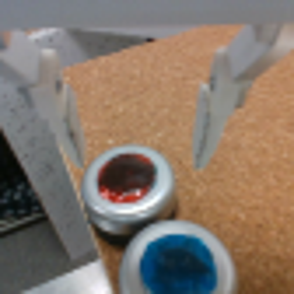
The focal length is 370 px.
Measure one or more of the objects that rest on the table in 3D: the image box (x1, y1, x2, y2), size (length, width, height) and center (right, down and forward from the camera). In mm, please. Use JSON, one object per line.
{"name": "silver jar with blue lid", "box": [80, 144, 175, 238], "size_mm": [66, 62, 45], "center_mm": [-13, 36, 271]}

